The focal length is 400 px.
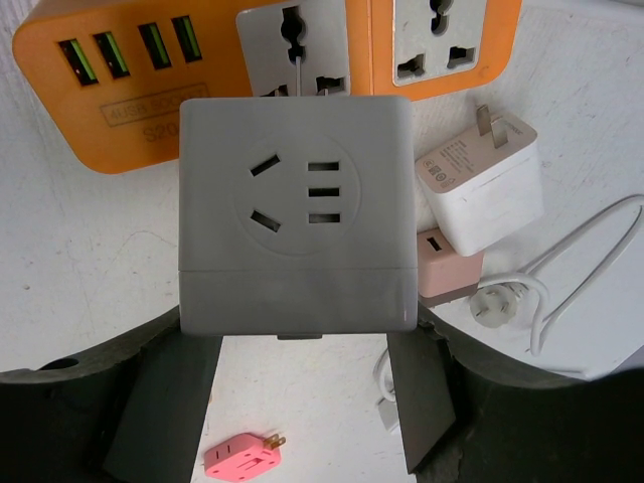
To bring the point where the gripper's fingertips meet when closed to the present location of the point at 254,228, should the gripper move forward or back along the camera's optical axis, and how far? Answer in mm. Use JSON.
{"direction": "back", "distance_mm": 54}

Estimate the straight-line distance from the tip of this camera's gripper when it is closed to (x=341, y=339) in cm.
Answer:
16.2

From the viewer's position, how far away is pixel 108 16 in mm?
105

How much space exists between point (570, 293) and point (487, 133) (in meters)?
0.237

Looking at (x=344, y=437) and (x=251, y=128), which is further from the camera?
(x=344, y=437)

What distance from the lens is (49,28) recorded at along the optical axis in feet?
0.340

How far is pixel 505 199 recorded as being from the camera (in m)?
0.198

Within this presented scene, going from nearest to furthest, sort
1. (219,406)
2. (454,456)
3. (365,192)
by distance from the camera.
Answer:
(454,456), (365,192), (219,406)

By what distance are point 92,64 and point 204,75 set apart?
0.031 m

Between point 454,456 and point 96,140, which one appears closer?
point 454,456

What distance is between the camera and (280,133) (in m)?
0.098

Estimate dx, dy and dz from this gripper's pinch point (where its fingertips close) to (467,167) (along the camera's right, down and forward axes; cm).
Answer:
(7.5, -5.5, 3.7)

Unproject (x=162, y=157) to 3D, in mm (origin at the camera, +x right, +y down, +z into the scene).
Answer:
(-55, -31, 136)

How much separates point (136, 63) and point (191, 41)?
1.8cm

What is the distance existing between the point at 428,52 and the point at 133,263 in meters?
0.166

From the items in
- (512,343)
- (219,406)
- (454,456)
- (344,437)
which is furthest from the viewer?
(344,437)

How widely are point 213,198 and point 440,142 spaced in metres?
0.143

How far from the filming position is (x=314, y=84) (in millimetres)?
129

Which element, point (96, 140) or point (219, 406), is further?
point (219, 406)

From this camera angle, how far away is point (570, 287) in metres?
0.346

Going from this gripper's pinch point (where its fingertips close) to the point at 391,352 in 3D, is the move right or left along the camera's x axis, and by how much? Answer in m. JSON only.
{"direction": "right", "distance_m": 0.030}

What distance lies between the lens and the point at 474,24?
12.9 centimetres

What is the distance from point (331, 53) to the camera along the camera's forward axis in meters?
0.124

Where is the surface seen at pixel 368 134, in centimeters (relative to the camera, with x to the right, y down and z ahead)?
(1.2, -2.8, 9.8)

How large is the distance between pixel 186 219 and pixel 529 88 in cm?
18.4

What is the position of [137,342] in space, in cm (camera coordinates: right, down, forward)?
(-4.1, 2.1, 8.8)

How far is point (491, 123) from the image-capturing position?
0.176 meters
